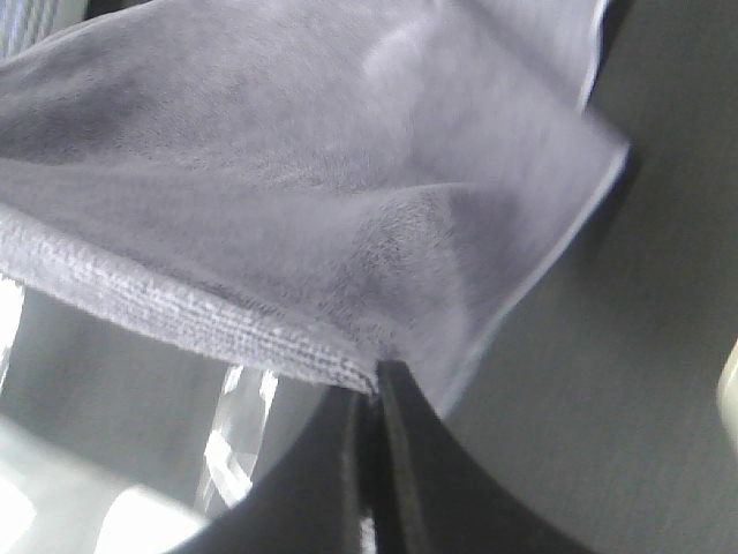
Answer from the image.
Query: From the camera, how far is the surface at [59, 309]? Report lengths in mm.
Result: approximately 506 millimetres
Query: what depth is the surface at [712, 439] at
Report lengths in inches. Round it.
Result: approximately 13 inches
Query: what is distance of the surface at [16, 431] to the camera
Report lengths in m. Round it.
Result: approximately 0.53 metres
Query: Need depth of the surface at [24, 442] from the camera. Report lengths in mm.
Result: approximately 526 millimetres
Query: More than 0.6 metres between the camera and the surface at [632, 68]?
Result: no
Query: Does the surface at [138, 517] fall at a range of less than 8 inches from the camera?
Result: no
